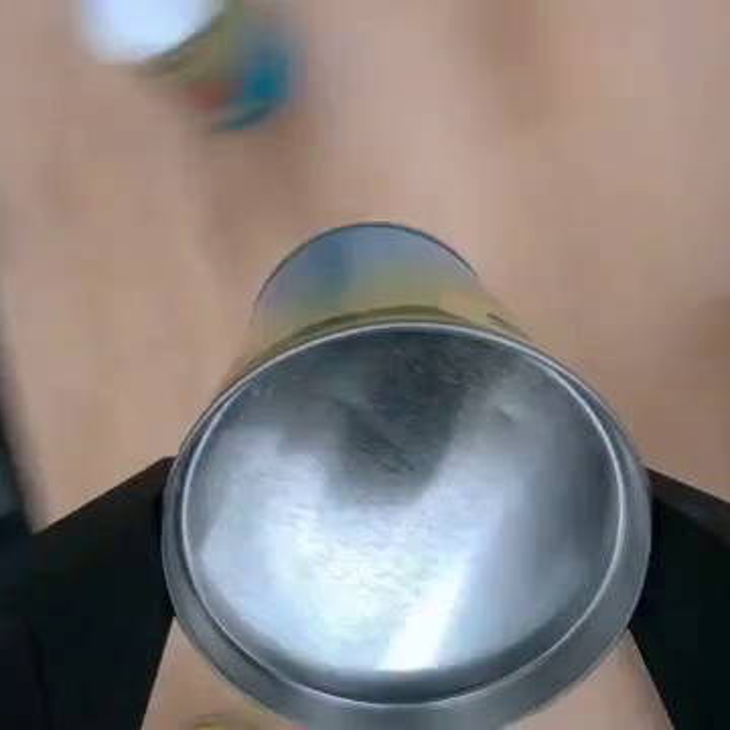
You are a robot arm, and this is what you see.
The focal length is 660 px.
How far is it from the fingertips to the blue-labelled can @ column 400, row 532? 2.3 centimetres
